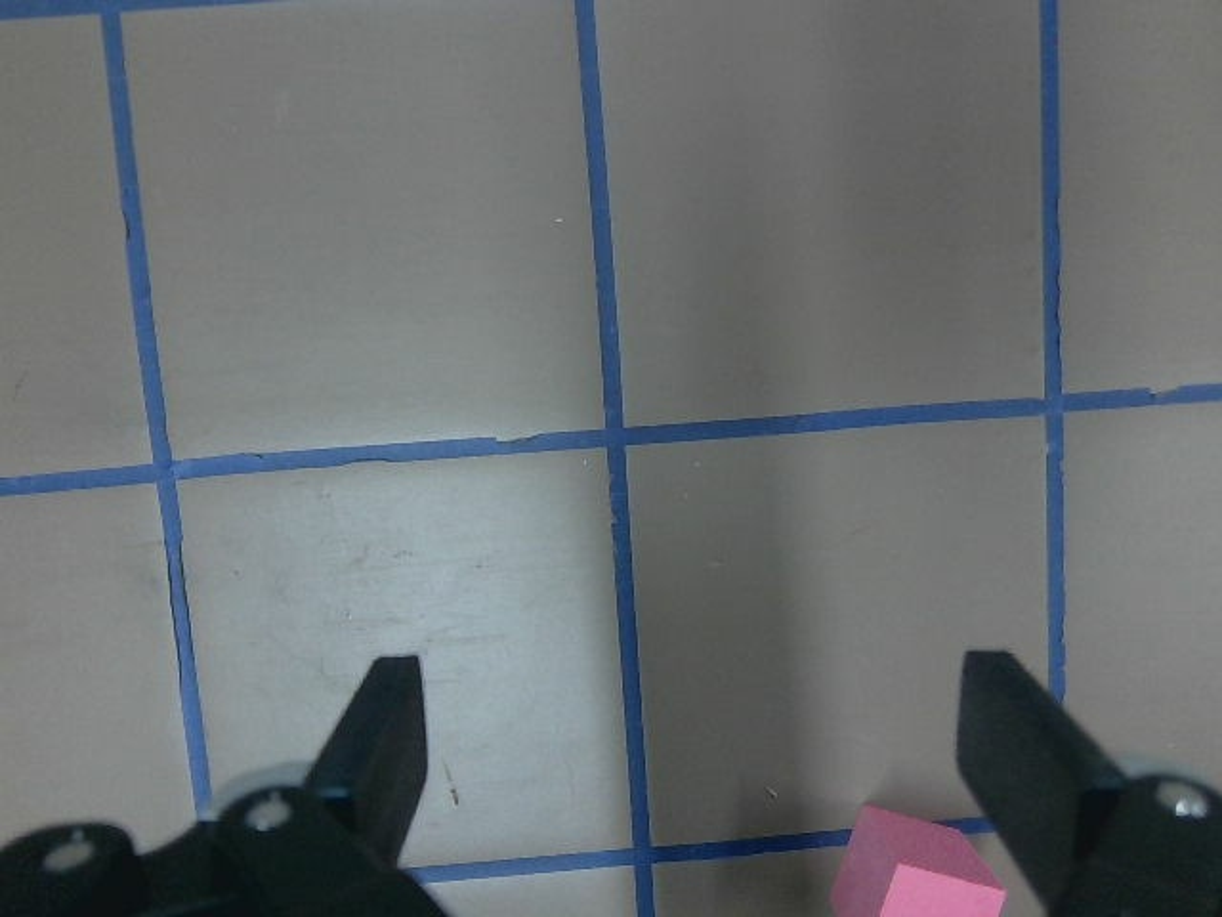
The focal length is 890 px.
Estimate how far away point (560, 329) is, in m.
0.468
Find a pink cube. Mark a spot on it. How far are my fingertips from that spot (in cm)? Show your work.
Where the fingertips would meet: pixel (691, 672), depth ≈ 15.9 cm
Pink cube: pixel (909, 868), depth ≈ 44.3 cm
Forward = object depth − fingertip depth = 44.3 − 15.9 = 28.4 cm
Right of the fingertips ≈ 12.9 cm
Down from the fingertips ≈ 16.7 cm
Distance = √(forward² + right² + down²) = √(28.4² + 12.9² + 16.7²) = 35.4 cm
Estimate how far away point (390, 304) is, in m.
0.463
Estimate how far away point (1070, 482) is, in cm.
48.9
